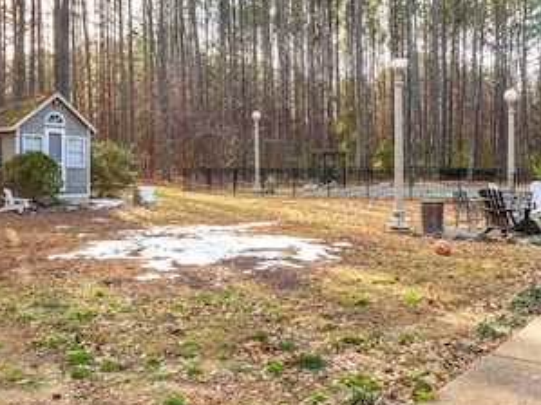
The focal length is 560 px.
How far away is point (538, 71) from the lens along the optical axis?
38.5 metres

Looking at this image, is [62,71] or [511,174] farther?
[62,71]

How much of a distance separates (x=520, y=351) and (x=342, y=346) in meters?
1.26

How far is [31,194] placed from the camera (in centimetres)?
1476

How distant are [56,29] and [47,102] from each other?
389cm

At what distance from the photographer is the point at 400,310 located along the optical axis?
5188mm

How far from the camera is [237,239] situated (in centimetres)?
997

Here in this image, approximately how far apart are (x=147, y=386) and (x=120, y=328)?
4.30ft

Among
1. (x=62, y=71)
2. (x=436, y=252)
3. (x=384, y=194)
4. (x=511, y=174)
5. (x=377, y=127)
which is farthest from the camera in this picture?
(x=377, y=127)

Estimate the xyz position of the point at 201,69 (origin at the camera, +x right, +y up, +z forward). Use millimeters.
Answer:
(-4044, 7868, 33260)

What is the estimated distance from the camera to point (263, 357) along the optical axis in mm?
3981

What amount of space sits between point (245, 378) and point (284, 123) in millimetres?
27697

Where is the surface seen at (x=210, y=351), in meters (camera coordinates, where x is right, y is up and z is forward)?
(-0.44, -1.10, 4.12)

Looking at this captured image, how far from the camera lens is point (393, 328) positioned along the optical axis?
15.1 feet

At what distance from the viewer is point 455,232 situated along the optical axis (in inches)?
424

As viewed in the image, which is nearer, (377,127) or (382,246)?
(382,246)

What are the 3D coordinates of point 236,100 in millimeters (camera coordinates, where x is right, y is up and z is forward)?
(-2112, 6364, 34955)

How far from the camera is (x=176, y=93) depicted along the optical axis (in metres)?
36.6

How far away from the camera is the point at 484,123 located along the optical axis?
143ft

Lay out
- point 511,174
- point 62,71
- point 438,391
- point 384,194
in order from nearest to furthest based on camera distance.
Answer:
point 438,391 → point 511,174 → point 62,71 → point 384,194

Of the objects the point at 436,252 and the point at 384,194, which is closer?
the point at 436,252

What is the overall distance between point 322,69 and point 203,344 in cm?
3117

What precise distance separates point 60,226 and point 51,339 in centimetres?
791
